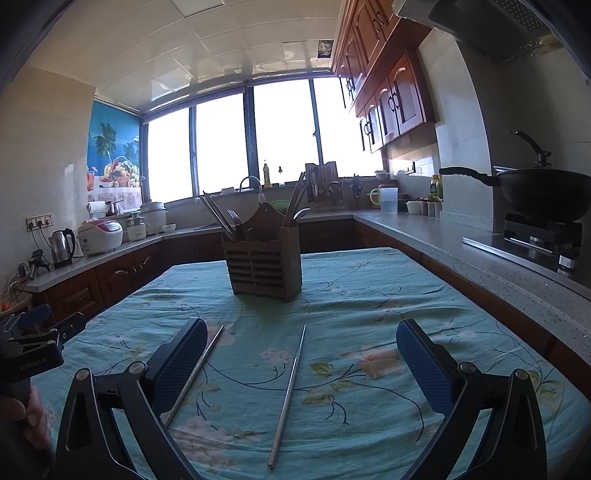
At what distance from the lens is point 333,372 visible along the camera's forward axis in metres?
0.227

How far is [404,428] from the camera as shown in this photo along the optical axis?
134mm

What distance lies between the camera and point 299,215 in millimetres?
436

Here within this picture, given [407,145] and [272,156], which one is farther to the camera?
[272,156]

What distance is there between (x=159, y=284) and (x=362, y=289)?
0.558m

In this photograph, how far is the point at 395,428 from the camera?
0.137 metres

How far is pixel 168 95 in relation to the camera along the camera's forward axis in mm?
1723

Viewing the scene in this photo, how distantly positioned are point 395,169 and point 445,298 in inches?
79.07

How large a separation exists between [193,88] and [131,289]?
6.836ft

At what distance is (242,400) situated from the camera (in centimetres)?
19.1

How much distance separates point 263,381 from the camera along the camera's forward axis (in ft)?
0.722

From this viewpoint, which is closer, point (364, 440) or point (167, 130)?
point (364, 440)

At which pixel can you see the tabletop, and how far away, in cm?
[369,295], 40.1 cm

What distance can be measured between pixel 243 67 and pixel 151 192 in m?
1.657

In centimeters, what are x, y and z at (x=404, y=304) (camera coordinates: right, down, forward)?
(17.6, 8.7, 35.0)

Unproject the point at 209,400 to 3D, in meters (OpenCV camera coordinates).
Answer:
(-0.095, 0.154, 0.188)

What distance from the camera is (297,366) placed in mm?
242

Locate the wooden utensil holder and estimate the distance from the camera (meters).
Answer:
[264,266], 0.424 meters

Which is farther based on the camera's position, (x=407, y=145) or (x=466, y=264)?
(x=407, y=145)
